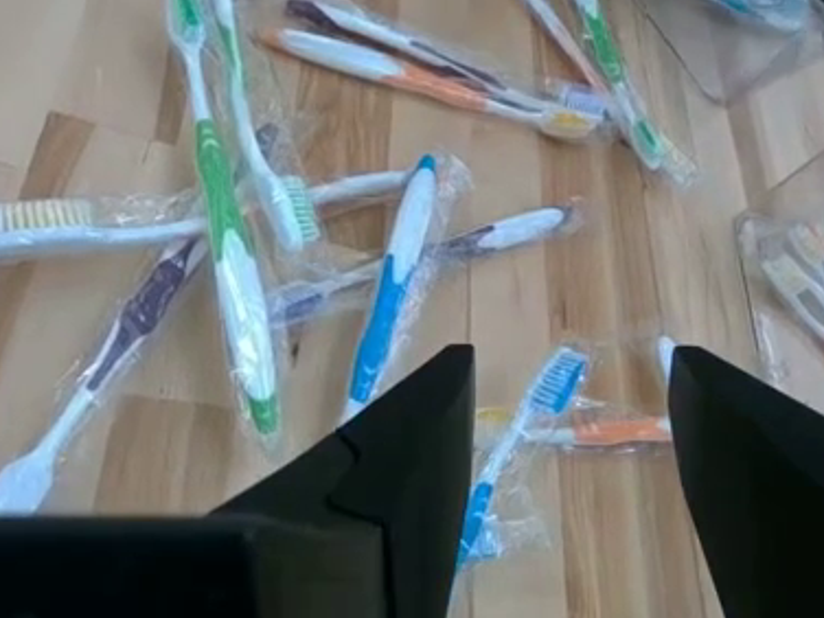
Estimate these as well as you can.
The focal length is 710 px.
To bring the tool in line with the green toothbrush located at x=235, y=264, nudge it left.
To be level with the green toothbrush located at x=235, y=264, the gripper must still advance 131 millimeters.
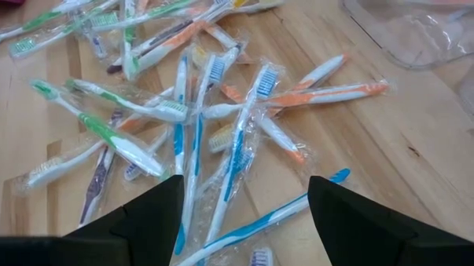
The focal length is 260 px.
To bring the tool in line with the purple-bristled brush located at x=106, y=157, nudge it left.
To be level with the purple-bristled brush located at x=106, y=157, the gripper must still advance 125 millimeters.
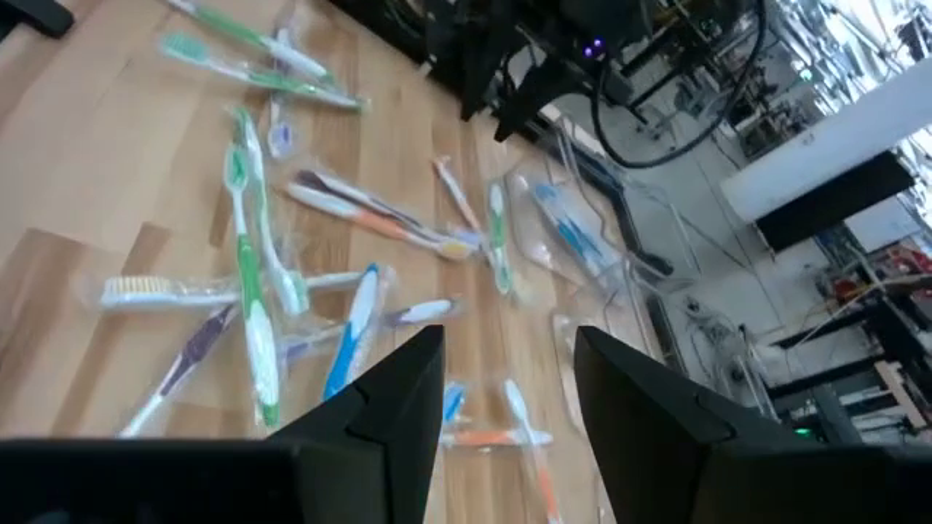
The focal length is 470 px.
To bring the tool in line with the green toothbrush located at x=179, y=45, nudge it left.
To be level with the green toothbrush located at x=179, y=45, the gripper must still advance 297 millimeters.
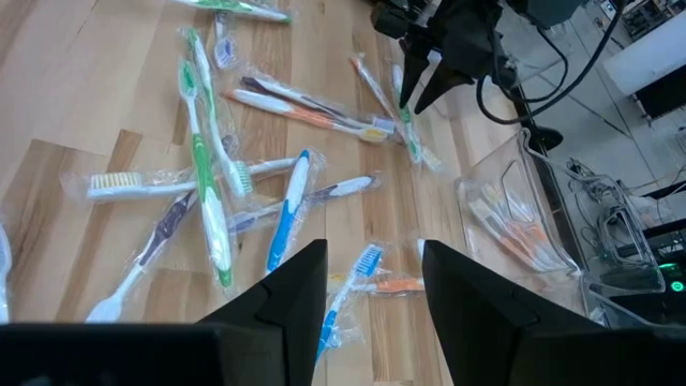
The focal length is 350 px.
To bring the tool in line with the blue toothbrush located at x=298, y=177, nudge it left.
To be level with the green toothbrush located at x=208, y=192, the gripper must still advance 137 millimeters.
